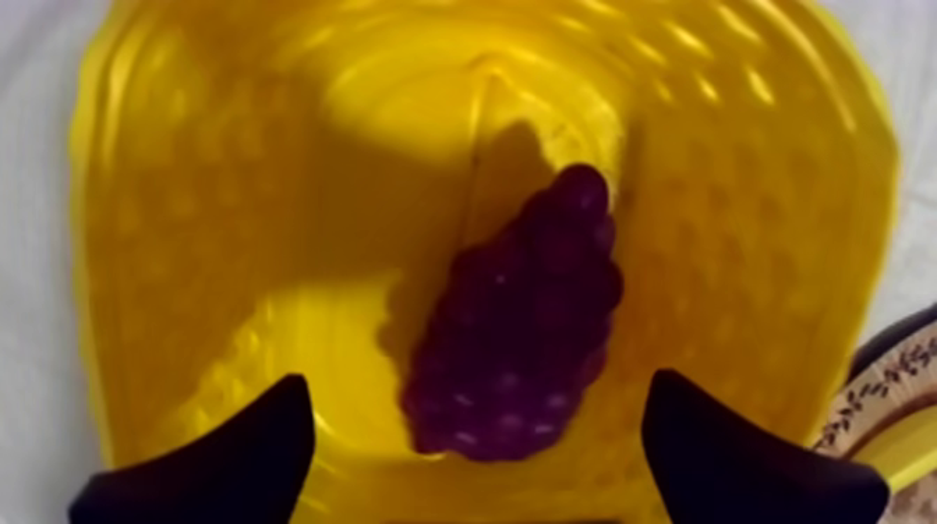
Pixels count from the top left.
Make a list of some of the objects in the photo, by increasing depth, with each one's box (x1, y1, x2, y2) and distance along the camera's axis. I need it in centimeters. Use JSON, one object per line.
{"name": "purple grape bunch", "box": [402, 164, 623, 461], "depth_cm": 18.2}
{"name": "yellow plastic basket", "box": [71, 0, 898, 524], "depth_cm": 18.4}
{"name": "patterned ceramic plate", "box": [816, 307, 937, 524], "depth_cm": 22.8}

